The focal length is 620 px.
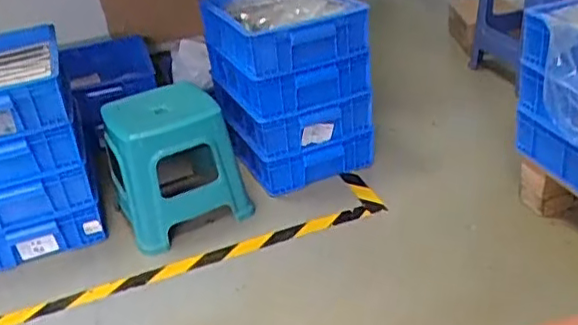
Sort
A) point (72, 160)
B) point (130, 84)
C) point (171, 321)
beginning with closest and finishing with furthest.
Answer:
point (171, 321) → point (72, 160) → point (130, 84)

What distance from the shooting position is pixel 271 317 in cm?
117.7

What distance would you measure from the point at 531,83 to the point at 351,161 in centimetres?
44.9

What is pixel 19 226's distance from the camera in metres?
1.253

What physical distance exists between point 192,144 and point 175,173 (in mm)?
346

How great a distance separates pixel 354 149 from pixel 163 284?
1.771ft

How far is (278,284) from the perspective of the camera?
1.263 metres

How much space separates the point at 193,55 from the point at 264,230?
0.554 m

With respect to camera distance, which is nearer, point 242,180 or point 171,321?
point 171,321

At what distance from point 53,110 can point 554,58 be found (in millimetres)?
927

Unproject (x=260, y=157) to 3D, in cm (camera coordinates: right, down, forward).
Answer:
(-6.4, -1.1, 137.8)

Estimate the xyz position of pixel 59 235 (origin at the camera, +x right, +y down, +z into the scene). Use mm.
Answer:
(-485, 154, 1301)

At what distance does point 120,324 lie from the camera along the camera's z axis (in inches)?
44.35

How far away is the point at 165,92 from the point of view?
1.280 meters

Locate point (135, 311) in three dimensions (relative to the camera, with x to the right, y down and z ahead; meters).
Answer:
(-0.284, 0.275, 1.137)

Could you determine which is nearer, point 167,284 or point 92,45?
point 167,284

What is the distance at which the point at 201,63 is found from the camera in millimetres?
1658

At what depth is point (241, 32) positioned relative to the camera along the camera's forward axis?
4.011 ft

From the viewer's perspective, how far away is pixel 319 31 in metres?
1.220

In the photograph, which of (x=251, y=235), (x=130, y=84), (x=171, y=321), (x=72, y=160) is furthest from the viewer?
(x=130, y=84)

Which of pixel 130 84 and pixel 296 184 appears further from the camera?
pixel 130 84

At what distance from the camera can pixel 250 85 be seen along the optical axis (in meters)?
1.282

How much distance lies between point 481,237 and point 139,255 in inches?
29.13
